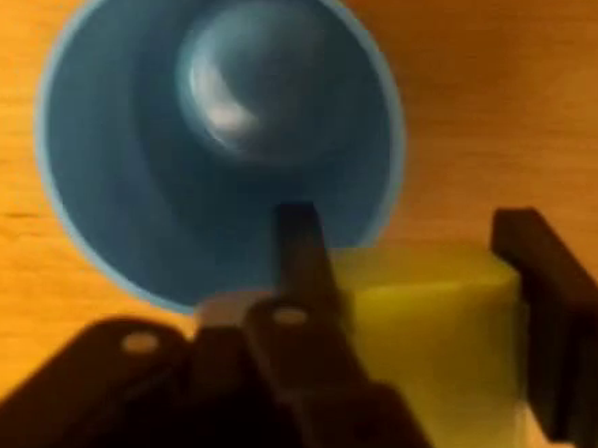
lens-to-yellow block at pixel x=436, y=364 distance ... 154 millimetres.
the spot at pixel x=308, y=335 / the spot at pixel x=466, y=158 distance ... 173 millimetres.
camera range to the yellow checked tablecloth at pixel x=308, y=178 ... Not in the image.
